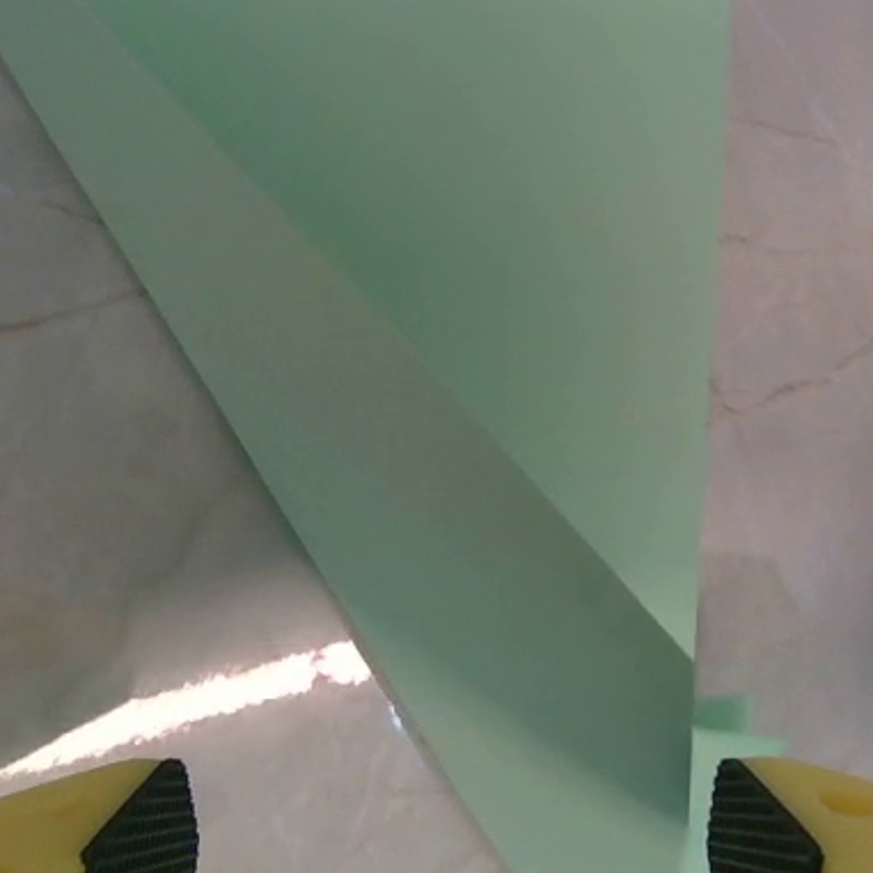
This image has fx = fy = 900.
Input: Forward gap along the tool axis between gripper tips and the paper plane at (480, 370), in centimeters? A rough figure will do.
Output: 4
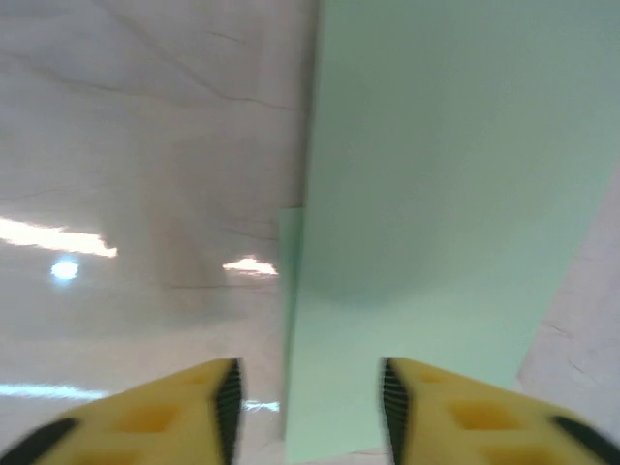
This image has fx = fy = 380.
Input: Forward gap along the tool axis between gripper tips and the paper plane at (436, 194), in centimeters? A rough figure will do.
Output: 4
